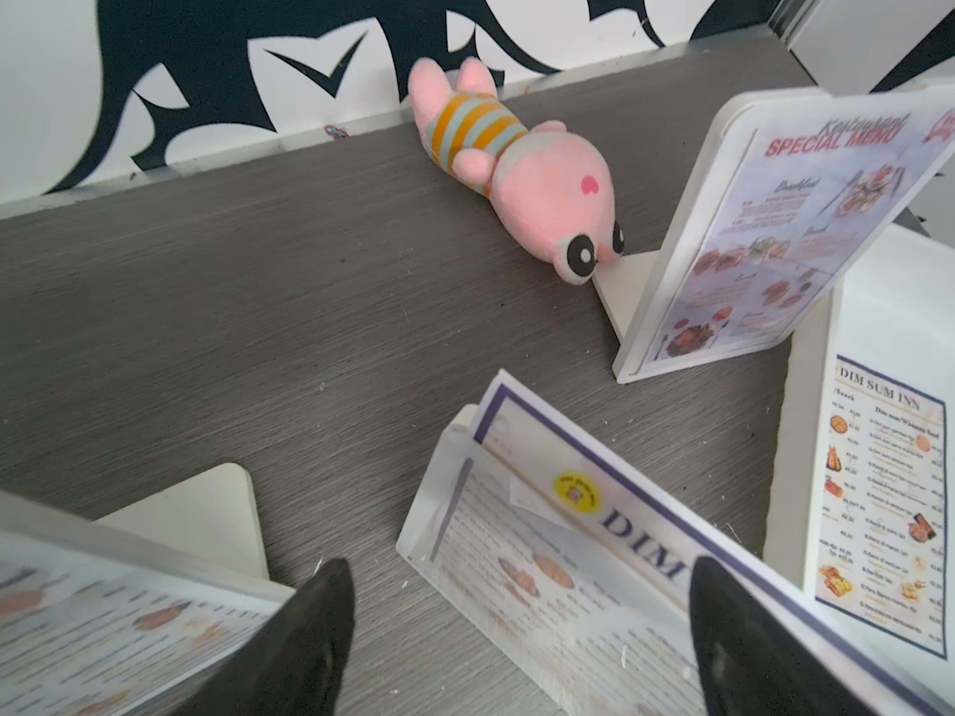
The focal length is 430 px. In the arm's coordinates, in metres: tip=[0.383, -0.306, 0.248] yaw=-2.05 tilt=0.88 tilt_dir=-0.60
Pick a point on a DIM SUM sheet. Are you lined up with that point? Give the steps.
DIM SUM sheet: at (579, 497)
Going straight down, the gripper lands at: (482, 561)
Error right in the picture: about 0.021 m
Error up in the picture: about 0.018 m
Picture right, in the arm's axes = (cos(yaw), sin(yaw)) = (cos(-2.05), sin(-2.05)) = (-0.461, -0.887)
Picture up, in the arm's axes = (-sin(yaw), cos(yaw)) = (0.887, -0.461)
Move = error right * picture right + error up * picture up = 0.021 * (-0.461, -0.887) + 0.018 * (0.887, -0.461) = (0.006, -0.027) m
Target = tip + move = (0.383, -0.306) + (0.006, -0.027) = (0.389, -0.333) m
Length of the move = sqrt(0.006^2 + (-0.027)^2) = 0.028 m
Lined up (within 0.02 m)? 0.028 >= 0.02, so no
